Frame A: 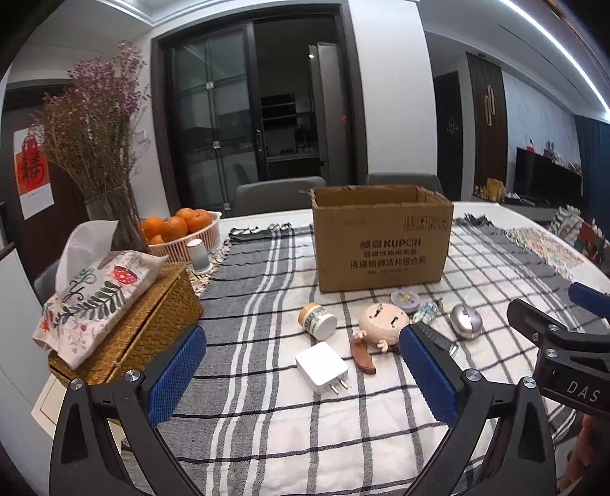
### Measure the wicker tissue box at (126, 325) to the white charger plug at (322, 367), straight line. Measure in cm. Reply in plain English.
24.1 centimetres or so.

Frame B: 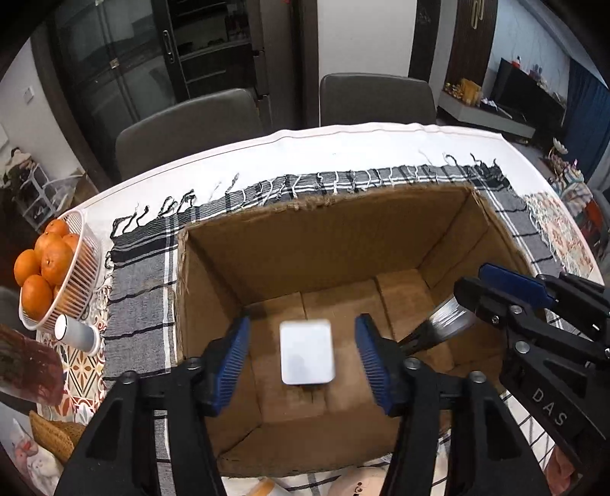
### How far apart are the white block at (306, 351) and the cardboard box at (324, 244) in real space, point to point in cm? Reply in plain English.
It's about 9.4 centimetres.

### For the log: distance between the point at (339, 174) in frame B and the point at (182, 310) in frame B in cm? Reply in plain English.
They're about 34.2 centimetres apart.

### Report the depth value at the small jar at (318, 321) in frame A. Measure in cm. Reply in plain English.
Roughly 29.3 centimetres.

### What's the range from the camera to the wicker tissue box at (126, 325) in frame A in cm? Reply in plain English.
It's roughly 21.8 centimetres from the lens.

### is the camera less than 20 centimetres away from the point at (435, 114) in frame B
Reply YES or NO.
NO

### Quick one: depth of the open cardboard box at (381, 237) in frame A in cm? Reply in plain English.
Roughly 34.0 centimetres from the viewpoint.

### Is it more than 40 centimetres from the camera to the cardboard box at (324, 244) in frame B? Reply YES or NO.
NO

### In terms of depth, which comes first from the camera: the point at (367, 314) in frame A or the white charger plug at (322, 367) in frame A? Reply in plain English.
The white charger plug at (322, 367) in frame A, I think.

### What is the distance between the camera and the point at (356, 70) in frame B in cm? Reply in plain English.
The point at (356, 70) in frame B sits about 97.7 centimetres away.

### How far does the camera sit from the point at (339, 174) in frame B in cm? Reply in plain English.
The point at (339, 174) in frame B sits about 38.0 centimetres away.

